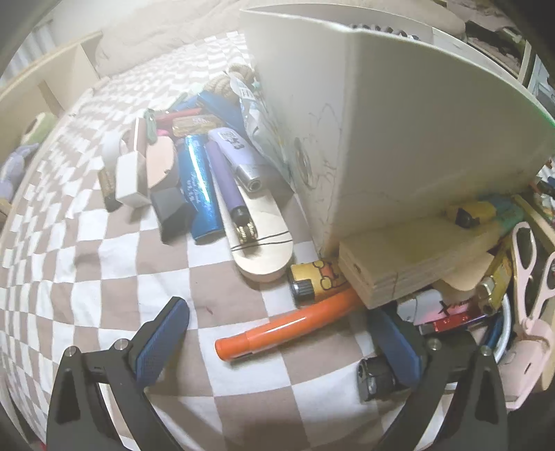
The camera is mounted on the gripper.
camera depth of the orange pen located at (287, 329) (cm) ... 9
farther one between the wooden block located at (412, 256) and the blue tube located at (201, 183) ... blue tube
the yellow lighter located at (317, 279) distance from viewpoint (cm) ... 11
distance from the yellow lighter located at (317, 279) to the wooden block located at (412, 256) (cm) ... 5
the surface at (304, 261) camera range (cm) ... 12
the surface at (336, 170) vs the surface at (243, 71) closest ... surface at (336, 170)
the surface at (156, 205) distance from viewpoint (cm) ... 12
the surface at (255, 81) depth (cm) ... 18
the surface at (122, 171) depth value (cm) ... 13
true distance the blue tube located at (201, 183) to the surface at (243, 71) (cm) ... 16
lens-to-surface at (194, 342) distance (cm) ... 10
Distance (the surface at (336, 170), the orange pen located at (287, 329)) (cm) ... 7
